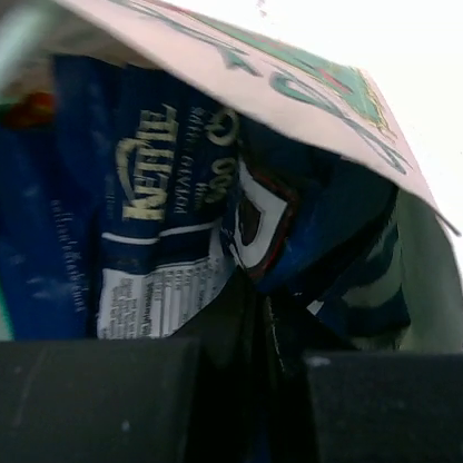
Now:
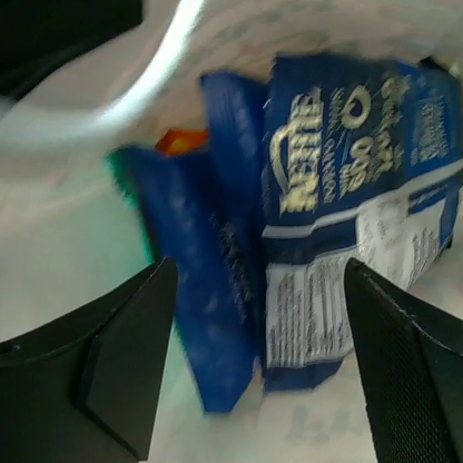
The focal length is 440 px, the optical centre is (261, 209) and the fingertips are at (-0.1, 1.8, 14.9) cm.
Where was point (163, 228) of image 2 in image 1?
out of view
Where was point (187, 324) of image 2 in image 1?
[17, 306]
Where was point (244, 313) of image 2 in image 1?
[80, 302]
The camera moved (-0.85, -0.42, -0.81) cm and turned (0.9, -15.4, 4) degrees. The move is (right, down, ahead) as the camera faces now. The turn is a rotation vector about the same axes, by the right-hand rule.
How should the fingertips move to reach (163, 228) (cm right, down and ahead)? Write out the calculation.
In image 1: out of view, so can't triangulate
Depth ≈ 18.1 cm
Right of the camera = (x − centre x) × depth / focal length = (163 − 261) × 18.1 / 440 = -4.0 cm
Down from the camera = (y − centre y) × depth / focal length = (228 − 209) × 18.1 / 440 = 0.8 cm
From the fingertips = (right, down, depth) − fingertips = (-4.0, 0.8, 18.1) − (-0.1, 1.8, 14.9) = (-3.9, -1.0, 3.2) cm
Between the fingers? no
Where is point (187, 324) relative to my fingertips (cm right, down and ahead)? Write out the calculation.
In image 1: (17, 306)
Lens distortion: too large to triangulate
Depth ≈ 19.0 cm
Right of the camera = (x − centre x) × depth / focal length = (187 − 261) × 19.0 / 440 = -3.2 cm
Down from the camera = (y − centre y) × depth / focal length = (324 − 209) × 19.0 / 440 = 5.0 cm
From the fingertips = (right, down, depth) − fingertips = (-3.2, 5.0, 19.0) − (-0.1, 1.8, 14.9) = (-3.1, 3.2, 4.1) cm
Between the fingers? no
